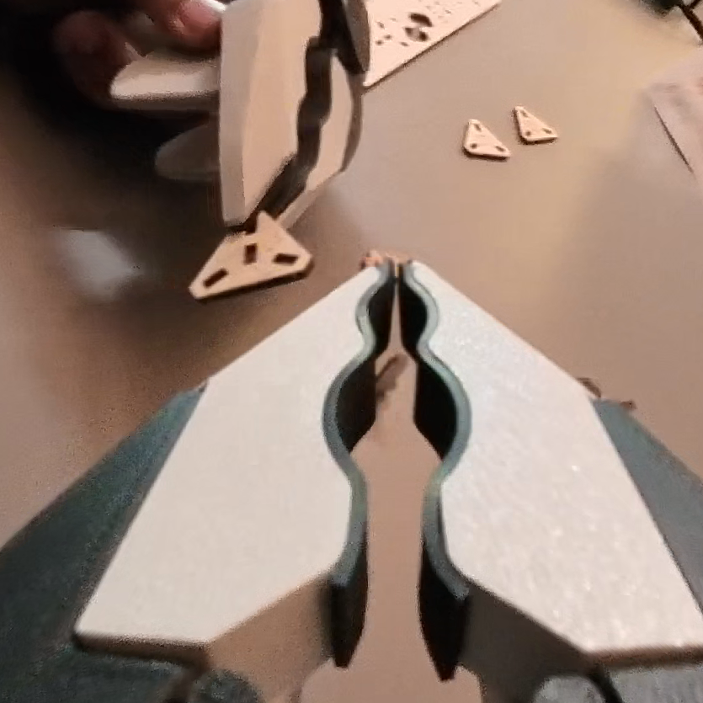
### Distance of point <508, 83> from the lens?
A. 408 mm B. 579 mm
A.

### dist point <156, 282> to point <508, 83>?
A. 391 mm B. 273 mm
B.

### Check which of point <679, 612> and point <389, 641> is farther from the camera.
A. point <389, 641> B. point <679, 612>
A.

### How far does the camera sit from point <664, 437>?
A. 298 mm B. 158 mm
A.

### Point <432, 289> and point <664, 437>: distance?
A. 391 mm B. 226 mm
B.

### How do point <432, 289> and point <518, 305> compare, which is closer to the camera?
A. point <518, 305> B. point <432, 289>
B.

